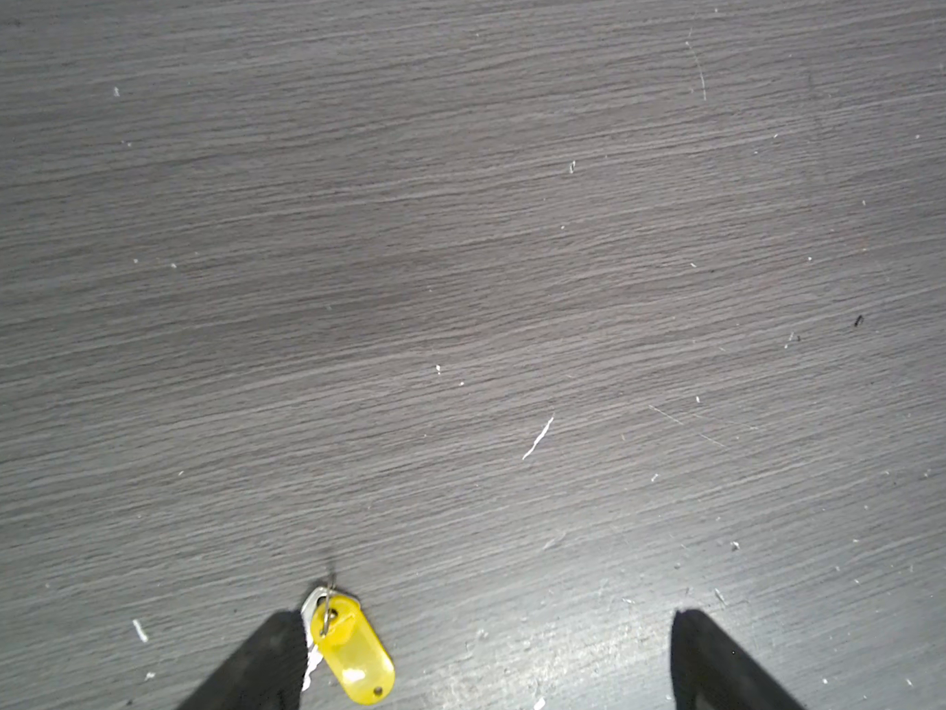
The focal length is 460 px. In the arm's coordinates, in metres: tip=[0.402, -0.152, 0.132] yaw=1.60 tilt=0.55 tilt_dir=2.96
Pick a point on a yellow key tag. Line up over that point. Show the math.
Yellow key tag: pixel (350, 645)
Where the gripper would land: (445, 516)
Error right in the picture: about -0.042 m
Error up in the picture: about -0.051 m
Picture right, in the arm's axes = (cos(yaw), sin(yaw)) = (cos(1.60), sin(1.60)) = (-0.029, 1.000)
Picture up, in the arm's axes = (-sin(yaw), cos(yaw)) = (-1.000, -0.029)
Move = error right * picture right + error up * picture up = -0.042 * (-0.029, 1.000) + (-0.051) * (-1.000, -0.029) = (0.052, -0.041) m
New position = tip + move = (0.402, -0.152) + (0.052, -0.041) = (0.454, -0.193) m
Distance to move = sqrt(0.052^2 + (-0.041)^2) = 0.066 m
Already lined up (within 0.02 m)? 0.066 >= 0.02, so no
